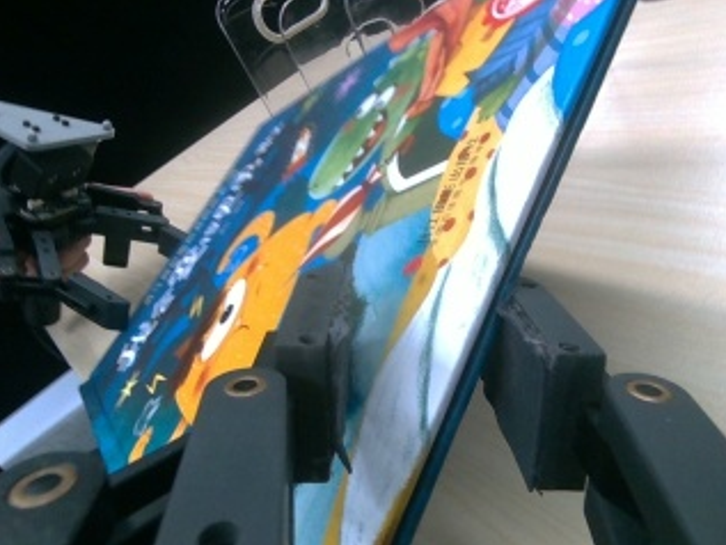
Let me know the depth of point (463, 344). 8.3 cm.
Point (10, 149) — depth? 30.9 cm.
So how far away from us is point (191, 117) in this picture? 149.1 cm.
